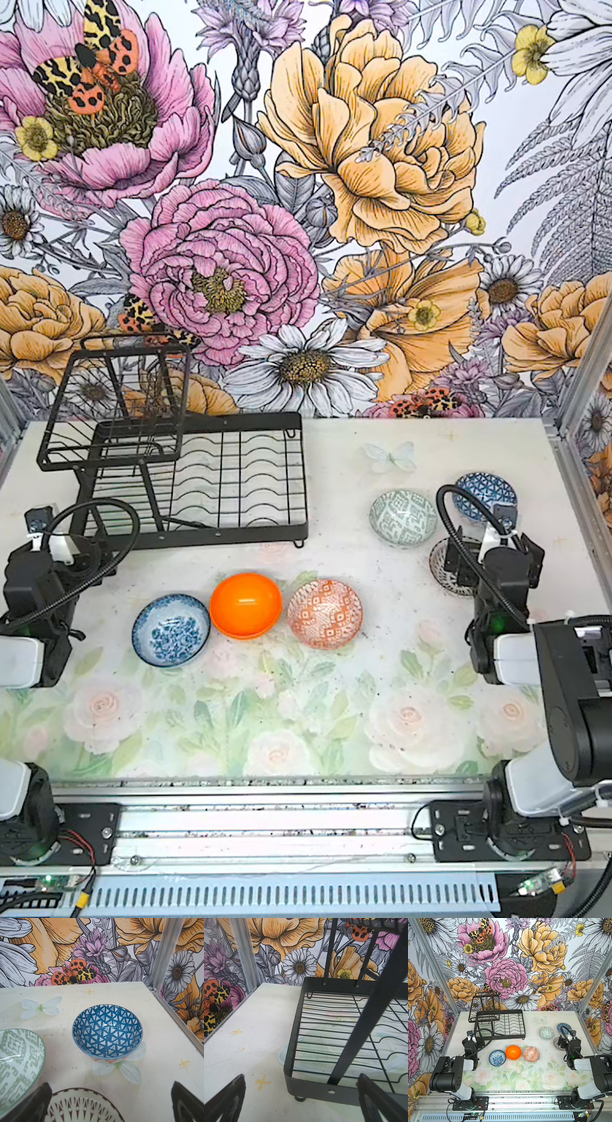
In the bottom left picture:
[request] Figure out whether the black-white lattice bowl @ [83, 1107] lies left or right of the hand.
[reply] left
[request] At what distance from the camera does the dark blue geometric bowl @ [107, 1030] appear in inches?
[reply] 10.0 inches
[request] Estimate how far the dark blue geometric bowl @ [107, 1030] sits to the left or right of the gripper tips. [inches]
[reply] left: 0.4 inches
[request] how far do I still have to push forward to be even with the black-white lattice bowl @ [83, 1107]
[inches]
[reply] 0.7 inches
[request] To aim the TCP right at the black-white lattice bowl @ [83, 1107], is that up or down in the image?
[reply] down
